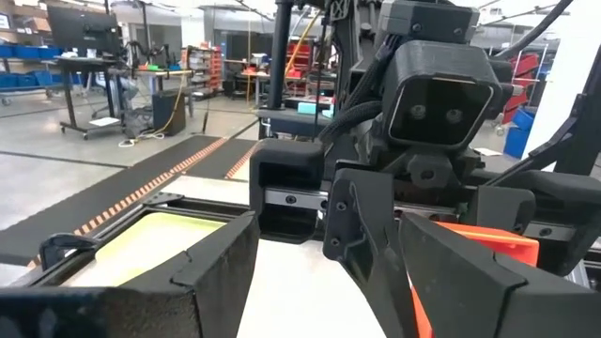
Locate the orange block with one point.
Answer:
(489,243)

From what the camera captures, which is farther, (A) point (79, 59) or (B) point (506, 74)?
(A) point (79, 59)

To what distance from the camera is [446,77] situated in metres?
0.137

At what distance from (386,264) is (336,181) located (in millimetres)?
45

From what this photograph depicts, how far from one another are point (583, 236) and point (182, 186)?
262.6 cm

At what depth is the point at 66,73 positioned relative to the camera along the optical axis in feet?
11.278

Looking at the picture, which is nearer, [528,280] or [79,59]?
[528,280]

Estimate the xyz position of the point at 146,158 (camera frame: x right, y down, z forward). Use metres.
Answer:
(-1.609, -0.137, 3.118)

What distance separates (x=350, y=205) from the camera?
0.151 metres

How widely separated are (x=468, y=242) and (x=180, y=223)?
465 millimetres

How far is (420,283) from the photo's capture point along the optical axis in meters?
0.091

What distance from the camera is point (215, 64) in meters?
5.100

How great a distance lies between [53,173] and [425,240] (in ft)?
11.098

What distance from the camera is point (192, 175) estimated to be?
2.766 meters

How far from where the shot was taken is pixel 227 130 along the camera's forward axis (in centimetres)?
424.9

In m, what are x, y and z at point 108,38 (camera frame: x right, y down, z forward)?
(-2.318, -1.589, 3.582)

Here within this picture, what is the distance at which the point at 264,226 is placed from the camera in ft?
0.598

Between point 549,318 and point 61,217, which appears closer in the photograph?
point 549,318
